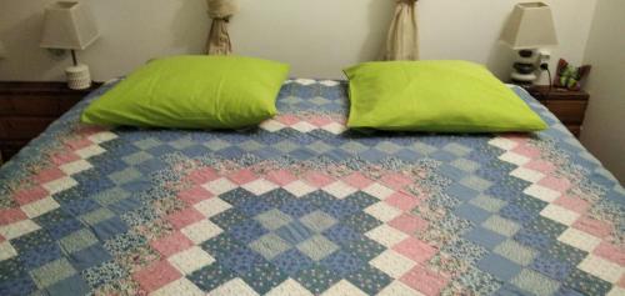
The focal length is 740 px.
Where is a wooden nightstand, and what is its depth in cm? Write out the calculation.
Pixel: (564, 105)
Opposite edges: (533, 86), (583, 118)
Size in pixels = sqrt((583 - 533)^2 + (118 - 86)^2) = 59 px
Physical size ≈ 23.4 cm
Depth = focal length * physical size / size in pixels = 740 * 23.4 / 59 = 293.5 cm
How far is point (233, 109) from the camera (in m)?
2.364
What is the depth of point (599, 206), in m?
2.008
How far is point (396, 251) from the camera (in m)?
1.839
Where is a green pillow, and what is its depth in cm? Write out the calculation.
Pixel: (191, 95)
Opposite edges: (84, 113), (281, 83)
Size in pixels = sqrt((281 - 84)^2 + (113 - 83)^2) = 199 px
Physical size ≈ 64.8 cm
Depth = focal length * physical size / size in pixels = 740 * 64.8 / 199 = 241.0 cm
